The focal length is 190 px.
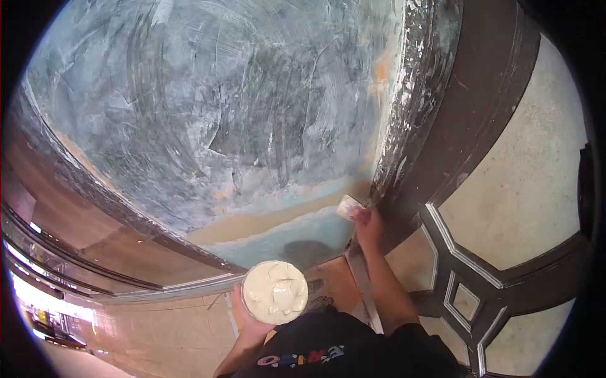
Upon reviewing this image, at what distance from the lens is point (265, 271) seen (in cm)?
42.4

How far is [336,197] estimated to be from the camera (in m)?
0.56

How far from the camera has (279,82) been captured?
23.2 centimetres

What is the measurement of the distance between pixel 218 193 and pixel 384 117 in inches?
14.78

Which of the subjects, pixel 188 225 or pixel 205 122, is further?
pixel 188 225

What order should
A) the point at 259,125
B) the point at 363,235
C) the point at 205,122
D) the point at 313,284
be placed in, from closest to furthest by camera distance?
1. the point at 205,122
2. the point at 259,125
3. the point at 363,235
4. the point at 313,284

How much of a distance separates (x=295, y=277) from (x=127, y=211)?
0.44 metres

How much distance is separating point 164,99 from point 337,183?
42.4cm

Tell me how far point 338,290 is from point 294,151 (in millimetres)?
1290

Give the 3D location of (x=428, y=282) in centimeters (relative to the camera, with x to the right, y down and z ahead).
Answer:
(44.7, 30.5, 49.0)

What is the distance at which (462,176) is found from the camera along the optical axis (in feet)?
0.93

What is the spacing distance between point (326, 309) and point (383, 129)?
1.29 meters

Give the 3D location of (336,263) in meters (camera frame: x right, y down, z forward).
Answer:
(0.311, 0.541, 1.389)

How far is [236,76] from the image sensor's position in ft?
0.67

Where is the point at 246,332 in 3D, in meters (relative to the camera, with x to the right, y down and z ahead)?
(-0.113, 0.328, 0.354)

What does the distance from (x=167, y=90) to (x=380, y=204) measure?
59.1 centimetres

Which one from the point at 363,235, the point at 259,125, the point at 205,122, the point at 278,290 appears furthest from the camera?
the point at 363,235

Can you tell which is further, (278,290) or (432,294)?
(432,294)

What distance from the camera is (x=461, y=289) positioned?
1.033 ft

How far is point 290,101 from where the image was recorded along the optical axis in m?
0.26

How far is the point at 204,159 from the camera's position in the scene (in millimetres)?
298

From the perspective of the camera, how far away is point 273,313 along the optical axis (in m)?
0.37

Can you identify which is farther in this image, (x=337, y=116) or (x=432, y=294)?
(x=432, y=294)
